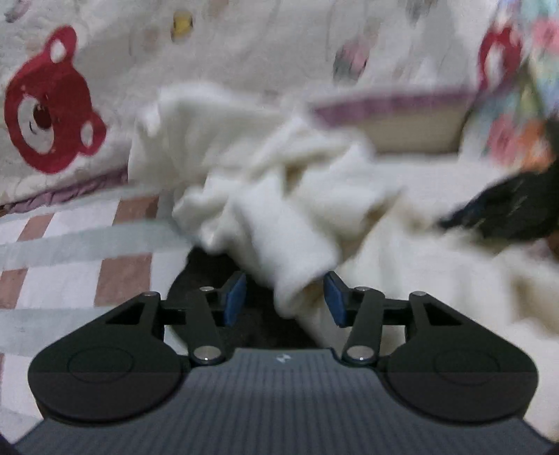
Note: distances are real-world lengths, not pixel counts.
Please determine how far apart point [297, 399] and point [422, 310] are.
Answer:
About 5.8 centimeters.
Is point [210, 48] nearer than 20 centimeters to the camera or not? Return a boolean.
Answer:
False
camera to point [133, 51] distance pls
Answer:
About 28.1 centimeters.
